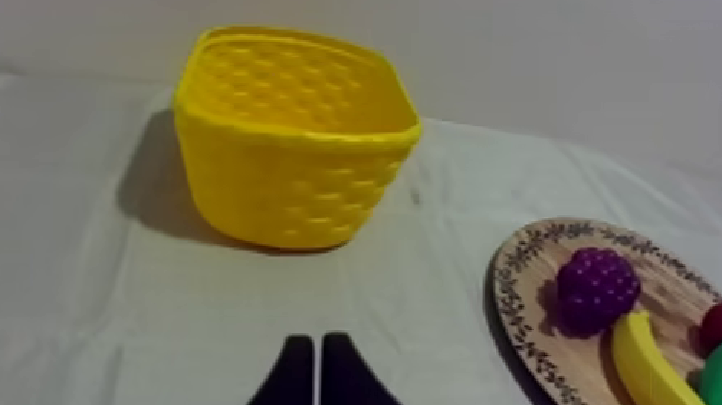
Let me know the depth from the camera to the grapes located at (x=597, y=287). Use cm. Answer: 40.4 cm.
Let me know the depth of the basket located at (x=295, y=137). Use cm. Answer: 37.5 cm.
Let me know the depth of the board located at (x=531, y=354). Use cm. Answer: 38.7 cm.
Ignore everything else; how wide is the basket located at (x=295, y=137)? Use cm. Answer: 17.4 cm.
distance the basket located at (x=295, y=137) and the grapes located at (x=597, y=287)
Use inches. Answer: 10.6 in.
